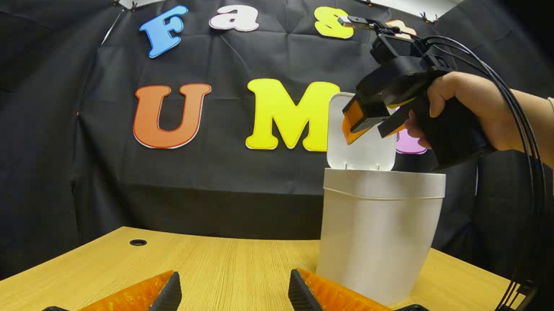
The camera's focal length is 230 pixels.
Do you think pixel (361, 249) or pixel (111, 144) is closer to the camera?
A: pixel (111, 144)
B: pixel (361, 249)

B

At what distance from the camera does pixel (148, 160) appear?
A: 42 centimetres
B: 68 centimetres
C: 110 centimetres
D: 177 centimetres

B

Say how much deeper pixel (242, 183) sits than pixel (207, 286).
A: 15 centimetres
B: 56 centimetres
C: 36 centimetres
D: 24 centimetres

C

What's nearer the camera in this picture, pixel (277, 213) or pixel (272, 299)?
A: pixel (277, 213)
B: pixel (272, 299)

B

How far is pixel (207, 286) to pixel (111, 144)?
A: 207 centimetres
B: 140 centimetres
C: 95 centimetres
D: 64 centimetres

D

